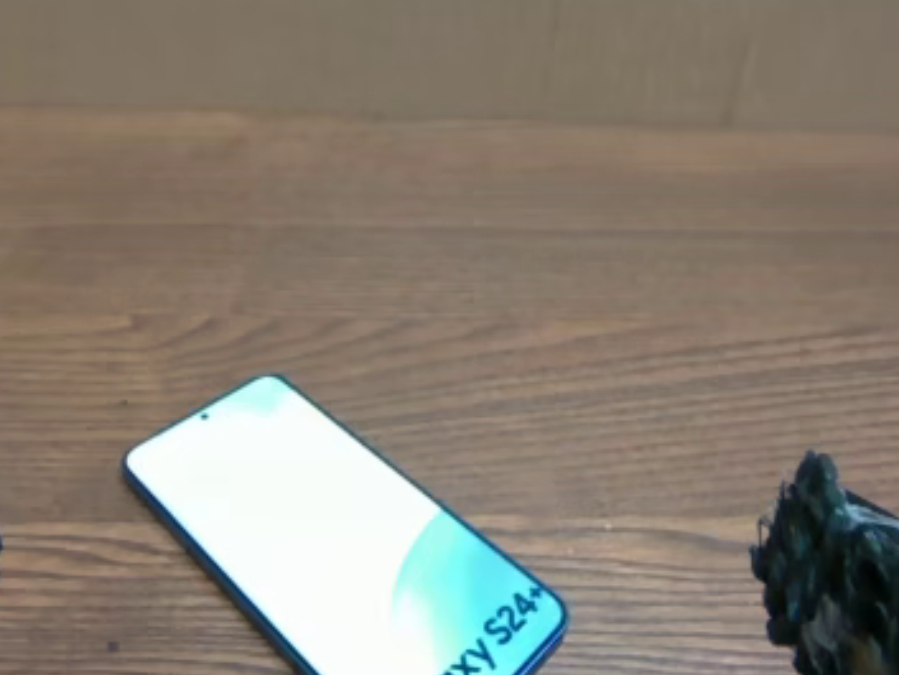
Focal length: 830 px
### Euclidean distance, fingertips → the phone?
19.1 cm

